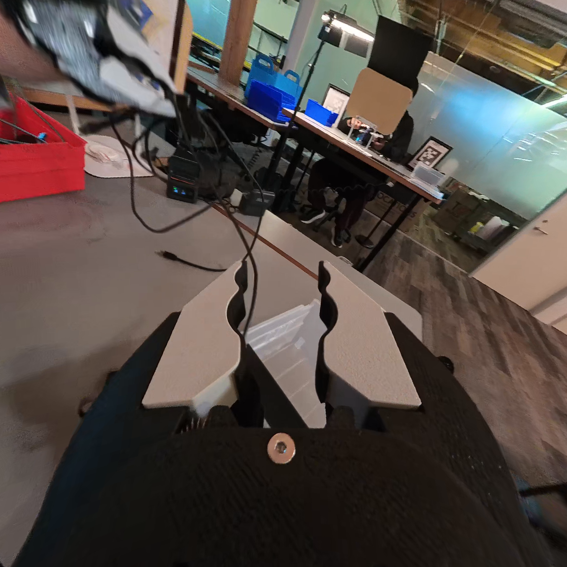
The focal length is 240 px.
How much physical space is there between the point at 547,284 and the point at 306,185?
11.546 ft

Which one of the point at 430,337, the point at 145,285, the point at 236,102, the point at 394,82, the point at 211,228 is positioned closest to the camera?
the point at 145,285

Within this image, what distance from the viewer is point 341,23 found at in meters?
1.286

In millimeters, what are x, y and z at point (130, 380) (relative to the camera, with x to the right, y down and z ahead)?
(-44, 28, 68)

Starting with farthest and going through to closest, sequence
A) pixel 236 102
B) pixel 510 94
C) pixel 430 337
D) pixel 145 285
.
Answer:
pixel 510 94, pixel 430 337, pixel 236 102, pixel 145 285

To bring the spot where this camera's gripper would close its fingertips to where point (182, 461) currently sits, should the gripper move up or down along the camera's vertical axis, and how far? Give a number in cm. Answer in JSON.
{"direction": "down", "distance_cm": 5.0}

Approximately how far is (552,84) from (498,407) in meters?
3.402

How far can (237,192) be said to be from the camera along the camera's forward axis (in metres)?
0.803

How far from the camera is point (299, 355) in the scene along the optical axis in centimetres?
43.1

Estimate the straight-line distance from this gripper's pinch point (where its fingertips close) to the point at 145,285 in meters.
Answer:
0.348

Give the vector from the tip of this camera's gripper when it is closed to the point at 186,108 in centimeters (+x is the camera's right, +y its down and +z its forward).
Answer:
(-12.5, -21.3, 15.6)

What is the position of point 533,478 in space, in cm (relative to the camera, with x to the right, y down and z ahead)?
(141.7, 110.4, 134.7)

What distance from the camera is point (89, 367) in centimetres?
29.4

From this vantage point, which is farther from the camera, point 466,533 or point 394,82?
point 394,82

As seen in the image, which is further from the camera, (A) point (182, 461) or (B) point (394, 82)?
(B) point (394, 82)

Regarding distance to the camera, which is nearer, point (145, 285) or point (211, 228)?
point (145, 285)

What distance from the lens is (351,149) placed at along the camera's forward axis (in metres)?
1.530

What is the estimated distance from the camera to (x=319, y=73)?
10.737 ft

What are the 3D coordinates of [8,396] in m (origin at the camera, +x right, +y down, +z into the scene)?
(-0.288, 0.118, 0.249)

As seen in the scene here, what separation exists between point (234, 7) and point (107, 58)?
3093mm

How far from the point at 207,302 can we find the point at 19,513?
0.287 m

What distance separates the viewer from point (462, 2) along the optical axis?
2.542m

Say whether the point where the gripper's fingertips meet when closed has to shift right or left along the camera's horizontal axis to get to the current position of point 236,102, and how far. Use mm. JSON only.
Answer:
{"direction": "left", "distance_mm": 345}

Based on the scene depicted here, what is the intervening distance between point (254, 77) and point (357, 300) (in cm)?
252.4

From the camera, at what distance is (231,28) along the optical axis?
231.0 cm

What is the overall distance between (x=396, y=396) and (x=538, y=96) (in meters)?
4.231

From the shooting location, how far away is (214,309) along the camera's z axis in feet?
0.313
